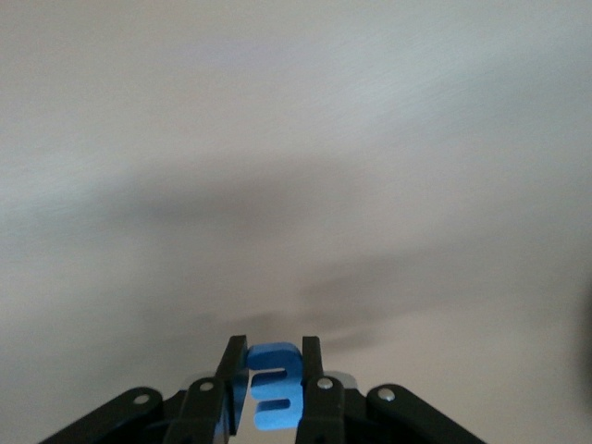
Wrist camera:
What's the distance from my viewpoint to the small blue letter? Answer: about 15.5cm
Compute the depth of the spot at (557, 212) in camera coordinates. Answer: about 19.0cm
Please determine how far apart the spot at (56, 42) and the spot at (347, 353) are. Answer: about 22.2cm
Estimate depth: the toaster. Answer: no toaster in this image
